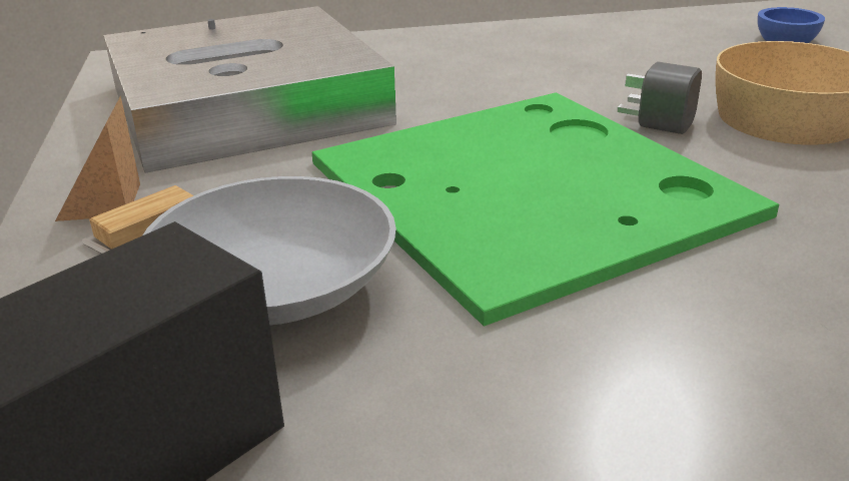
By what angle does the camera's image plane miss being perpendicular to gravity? 59 degrees
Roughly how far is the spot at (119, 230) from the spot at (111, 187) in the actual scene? 0.040 metres
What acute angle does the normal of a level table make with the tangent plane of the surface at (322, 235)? 58 degrees
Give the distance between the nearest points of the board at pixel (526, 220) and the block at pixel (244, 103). 0.028 metres
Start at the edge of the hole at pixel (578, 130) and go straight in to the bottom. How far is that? 0.005 metres
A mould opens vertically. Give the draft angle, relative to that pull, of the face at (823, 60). 7 degrees
